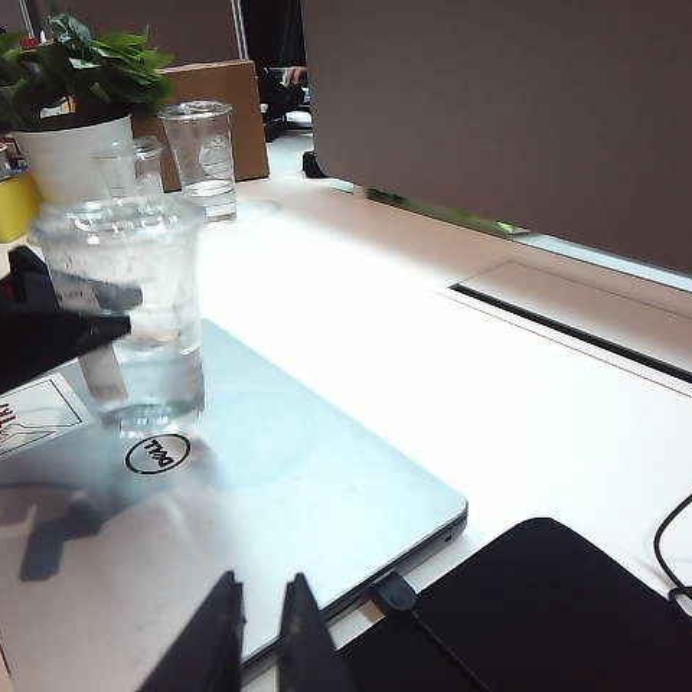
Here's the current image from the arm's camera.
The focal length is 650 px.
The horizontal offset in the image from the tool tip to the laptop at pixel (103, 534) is 117 millimeters to the left.
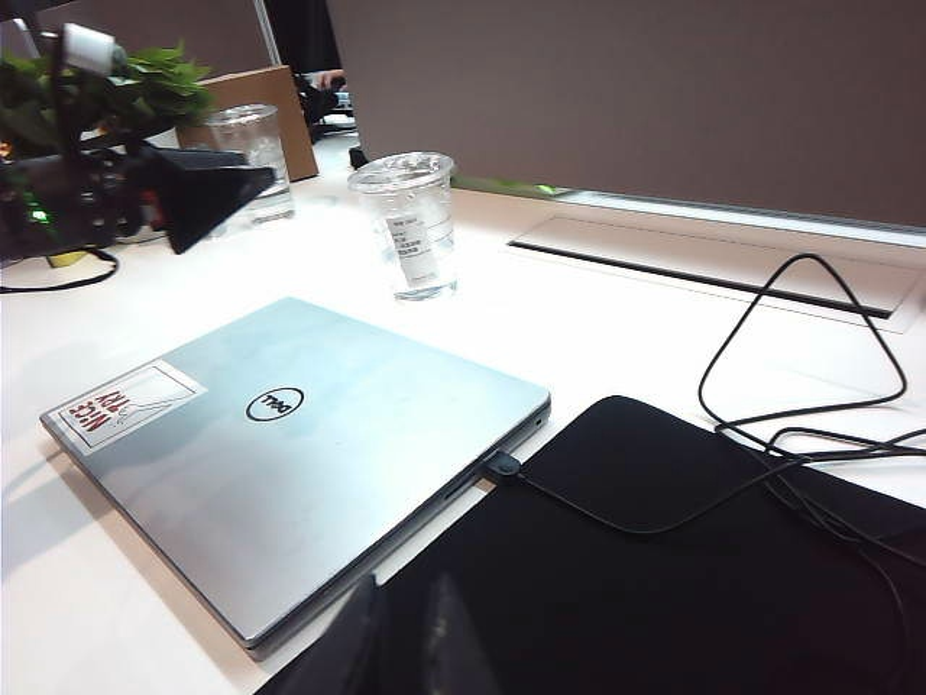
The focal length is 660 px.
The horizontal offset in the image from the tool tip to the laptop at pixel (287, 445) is 114 millimeters to the left.
